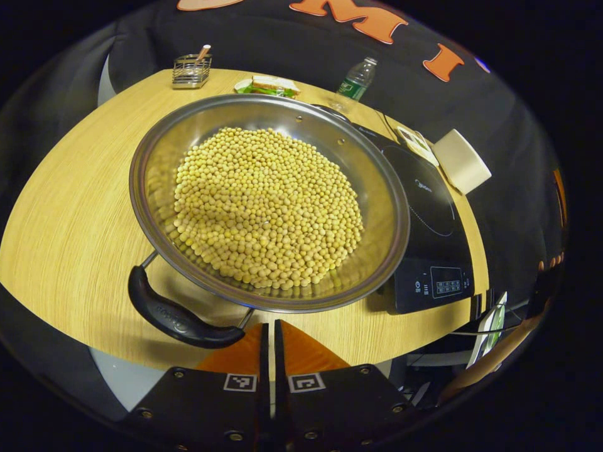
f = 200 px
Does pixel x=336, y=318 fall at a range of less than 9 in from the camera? yes
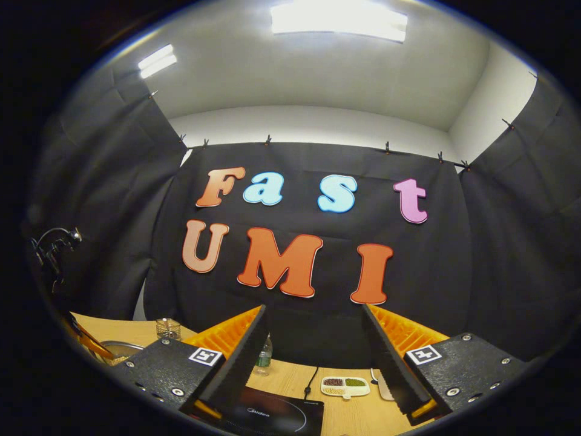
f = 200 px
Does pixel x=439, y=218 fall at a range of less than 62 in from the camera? yes
